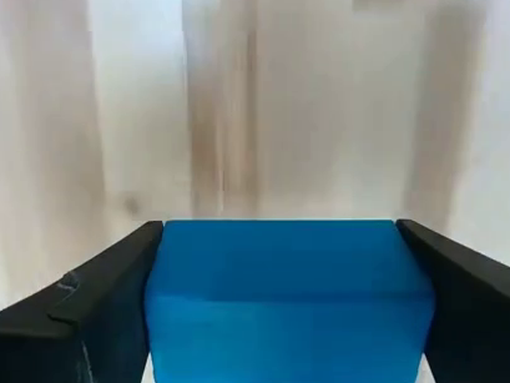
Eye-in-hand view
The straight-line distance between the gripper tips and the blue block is 3 cm.
